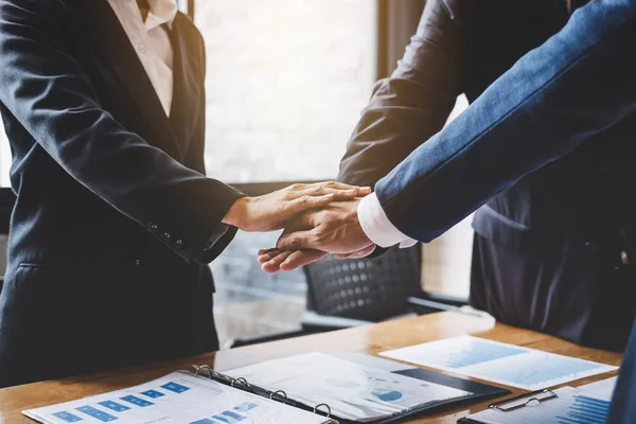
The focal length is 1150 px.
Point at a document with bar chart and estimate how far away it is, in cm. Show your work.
Position in the image: (499, 361)
Edge pixels: (381, 353), (616, 368)
Apparent size = √((616 - 381)² + (368 - 353)²) = 235 px
Actual size ≈ 30.3 cm
Depth = focal length · actual size / apparent size = 1150 · 30.3 / 235 = 148.3 cm
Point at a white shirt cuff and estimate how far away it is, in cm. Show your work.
Position in the image: (380, 225)
Edge pixels: (360, 200), (402, 247)
Apparent size = √((402 - 360)² + (247 - 200)²) = 63 px
Actual size ≈ 7.7 cm
Depth = focal length · actual size / apparent size = 1150 · 7.7 / 63 = 140.6 cm
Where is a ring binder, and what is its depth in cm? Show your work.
Position in the image: (253, 388)
Edge pixels: (192, 367), (331, 412)
Apparent size = √((331 - 192)² + (412 - 367)²) = 146 px
Actual size ≈ 17.0 cm
Depth = focal length · actual size / apparent size = 1150 · 17.0 / 146 = 133.9 cm
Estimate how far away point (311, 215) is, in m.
1.542
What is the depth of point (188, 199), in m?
1.411
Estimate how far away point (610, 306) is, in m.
1.568
